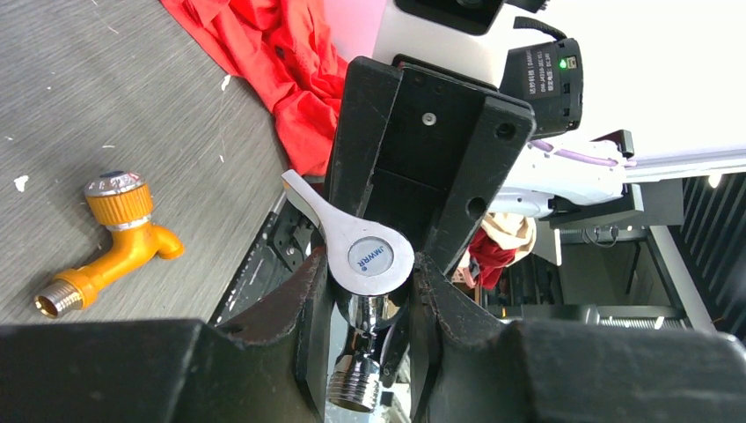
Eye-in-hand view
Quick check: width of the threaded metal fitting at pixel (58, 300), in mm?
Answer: 25 mm wide.
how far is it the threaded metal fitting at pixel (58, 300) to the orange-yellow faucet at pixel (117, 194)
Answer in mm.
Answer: It's about 73 mm.
